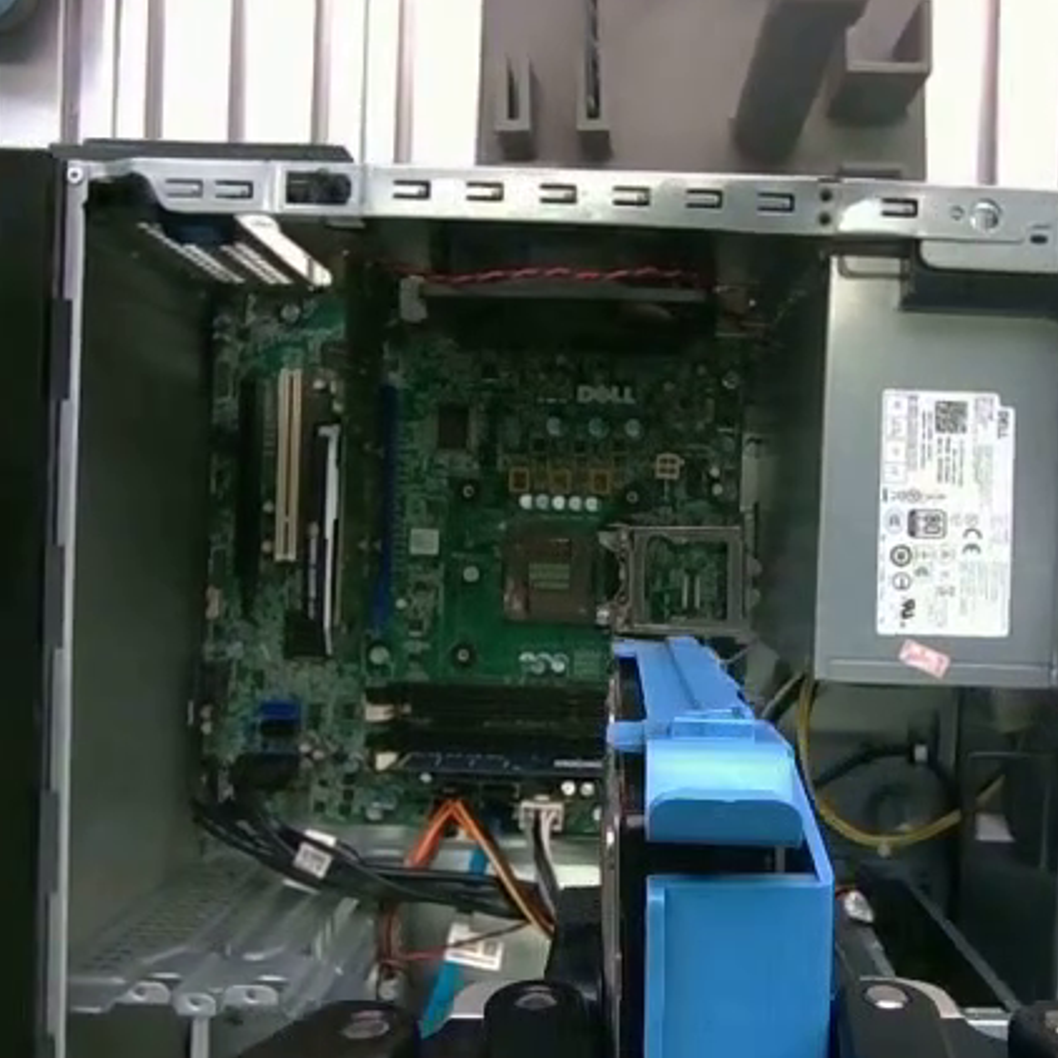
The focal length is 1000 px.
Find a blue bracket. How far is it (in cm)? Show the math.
Position in the image: (738, 941)
Endpoints: (649, 885), (831, 868)
Apparent span = √((831 - 649)² + (885 - 868)²) = 183 px
Actual span ≈ 2.1 cm
Distance from the camera = focal length · actual span / apparent span = 1000 · 2.1 / 183 = 11.5 cm
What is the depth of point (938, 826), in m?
0.400
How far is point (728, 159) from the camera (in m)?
0.467
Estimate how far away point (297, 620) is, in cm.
45.3
